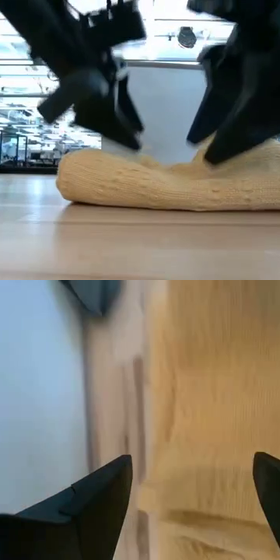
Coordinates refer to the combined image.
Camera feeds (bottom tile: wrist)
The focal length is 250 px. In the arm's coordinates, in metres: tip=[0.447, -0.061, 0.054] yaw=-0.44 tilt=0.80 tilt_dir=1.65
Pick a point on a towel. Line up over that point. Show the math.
Towel: pixel (248, 396)
Where the gripper would land: (231, 478)
Error right in the image ≈ 0.017 m
Error up in the image ≈ 0.051 m
Image right, in the arm's axes = (cos(yaw), sin(yaw)) = (cos(-0.44), sin(-0.44)) = (0.905, -0.426)
Image up, in the arm's axes = (-sin(yaw), cos(yaw)) = (0.426, 0.905)
Move = error right × image right + error up × image up = 0.017 × (0.905, -0.426) + 0.051 × (0.426, 0.905) = (0.037, 0.039) m
Goal = tip + move = (0.447, -0.061) + (0.037, 0.039) = (0.484, -0.022) m
Distance to move = √(0.037² + 0.039²) = 0.054 m
Lined up before moving (within 0.02 m)? 0.054 ≥ 0.02, so no
